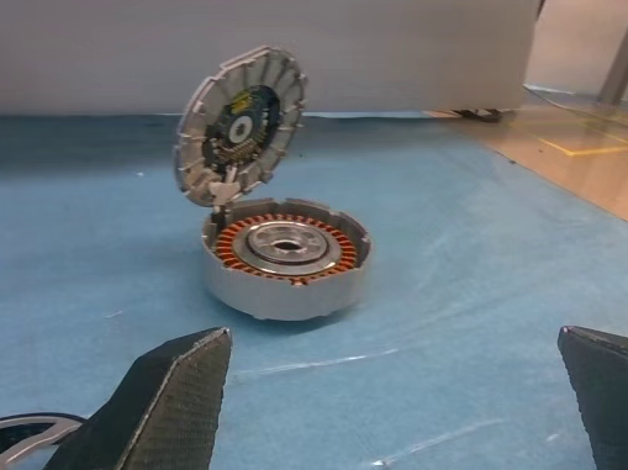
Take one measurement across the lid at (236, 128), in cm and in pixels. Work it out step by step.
Real size ≈ 9.1 cm
Opposite edges: (202, 205), (272, 48)
Size in pixels = √((272 - 202)² + (205 - 48)²) = 172 px
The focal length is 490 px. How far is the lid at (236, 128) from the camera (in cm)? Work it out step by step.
Depth = focal length · real size / size in pixels = 490 · 9.1 / 172 = 25.9 cm
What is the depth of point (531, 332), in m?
0.28
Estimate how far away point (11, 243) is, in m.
0.28
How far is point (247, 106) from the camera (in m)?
0.25
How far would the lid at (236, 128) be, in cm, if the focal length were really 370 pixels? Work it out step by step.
Depth = focal length · real size / size in pixels = 370 · 9.1 / 172 = 19.6 cm
